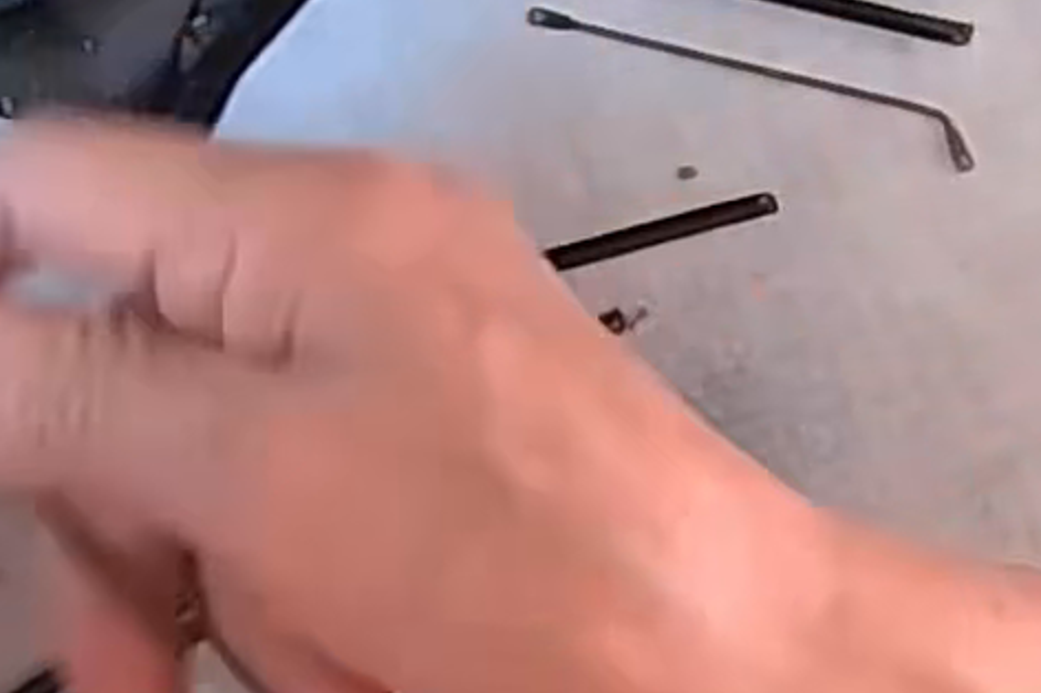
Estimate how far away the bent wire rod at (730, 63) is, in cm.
28.7
